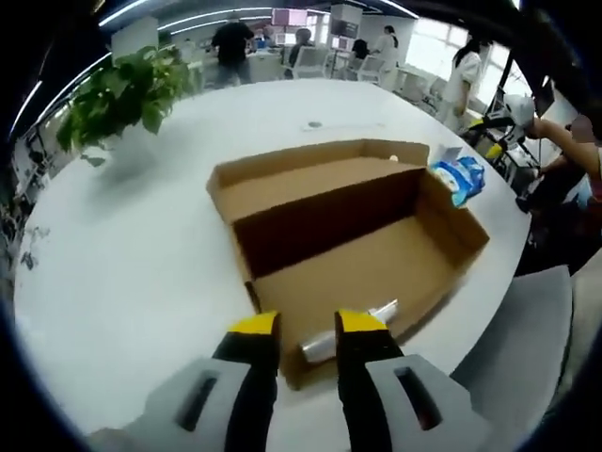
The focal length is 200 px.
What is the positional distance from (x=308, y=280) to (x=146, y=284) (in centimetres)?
23.4

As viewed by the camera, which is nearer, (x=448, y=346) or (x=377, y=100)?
(x=448, y=346)

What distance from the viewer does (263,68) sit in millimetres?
2108

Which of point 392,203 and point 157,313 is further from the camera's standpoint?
point 392,203

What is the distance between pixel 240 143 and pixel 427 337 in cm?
50.5

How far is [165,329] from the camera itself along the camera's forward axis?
0.17 metres

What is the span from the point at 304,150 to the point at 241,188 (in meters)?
0.13

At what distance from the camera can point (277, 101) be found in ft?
1.96

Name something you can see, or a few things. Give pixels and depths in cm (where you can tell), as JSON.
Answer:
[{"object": "potted plant", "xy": [122, 95]}, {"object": "white table", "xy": [141, 254], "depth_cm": 22.8}, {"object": "blue wipes pack", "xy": [459, 176], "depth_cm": 36.1}, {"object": "shoe box", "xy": [376, 259], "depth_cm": 26.0}]

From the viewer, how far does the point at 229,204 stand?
21.3 cm

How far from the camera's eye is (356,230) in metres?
0.28

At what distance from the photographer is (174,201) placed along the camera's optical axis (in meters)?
0.30

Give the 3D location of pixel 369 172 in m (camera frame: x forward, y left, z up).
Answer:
(0.257, -0.083, 0.070)

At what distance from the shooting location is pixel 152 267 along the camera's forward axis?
0.719 feet

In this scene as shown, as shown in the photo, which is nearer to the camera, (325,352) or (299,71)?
(325,352)

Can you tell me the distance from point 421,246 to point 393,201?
85 millimetres

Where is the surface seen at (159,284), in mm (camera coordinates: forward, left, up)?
(207, 204, -83)

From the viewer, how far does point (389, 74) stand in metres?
2.76
